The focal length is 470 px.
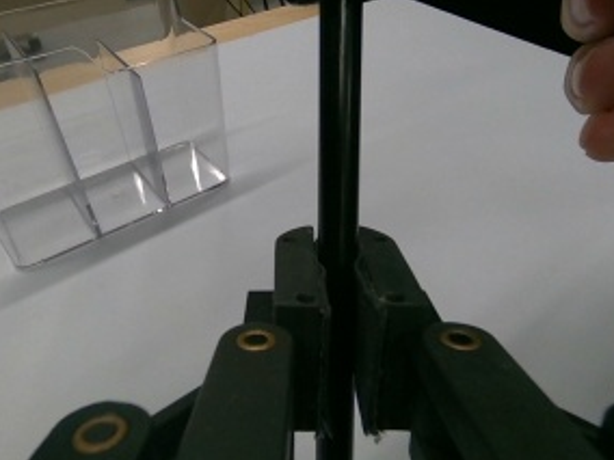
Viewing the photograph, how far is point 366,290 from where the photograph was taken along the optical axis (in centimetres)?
8.3

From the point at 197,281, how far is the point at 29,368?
3.19 inches

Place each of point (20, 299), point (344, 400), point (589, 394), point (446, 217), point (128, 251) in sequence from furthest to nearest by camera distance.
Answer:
point (446, 217) > point (128, 251) > point (20, 299) > point (589, 394) > point (344, 400)

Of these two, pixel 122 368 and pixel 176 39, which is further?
pixel 176 39

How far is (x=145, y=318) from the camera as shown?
0.691 feet

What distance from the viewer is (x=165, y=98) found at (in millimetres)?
223

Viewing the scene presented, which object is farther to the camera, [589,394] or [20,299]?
[20,299]

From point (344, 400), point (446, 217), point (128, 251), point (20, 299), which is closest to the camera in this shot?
point (344, 400)

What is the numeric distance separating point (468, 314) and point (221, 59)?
12.19 inches

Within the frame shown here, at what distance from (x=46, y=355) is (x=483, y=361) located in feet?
0.626

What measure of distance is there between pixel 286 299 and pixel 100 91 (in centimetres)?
16.6

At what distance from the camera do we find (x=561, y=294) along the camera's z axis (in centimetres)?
22.7

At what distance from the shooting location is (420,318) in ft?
0.253

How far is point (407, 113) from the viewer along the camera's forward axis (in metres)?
0.348

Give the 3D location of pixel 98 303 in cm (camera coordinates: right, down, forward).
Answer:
(-9.9, 3.5, 21.6)

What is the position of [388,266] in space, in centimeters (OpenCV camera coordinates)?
(1.5, 0.7, 8.9)

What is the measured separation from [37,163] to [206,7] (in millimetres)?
1642

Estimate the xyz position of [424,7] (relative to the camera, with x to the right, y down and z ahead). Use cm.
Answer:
(12.6, -23.9, 51.1)

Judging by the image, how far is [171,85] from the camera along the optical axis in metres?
0.222

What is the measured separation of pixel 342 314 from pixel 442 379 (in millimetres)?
29

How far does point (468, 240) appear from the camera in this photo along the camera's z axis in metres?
0.253

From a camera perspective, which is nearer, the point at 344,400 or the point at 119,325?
the point at 344,400

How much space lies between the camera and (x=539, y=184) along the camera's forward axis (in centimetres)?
28.9
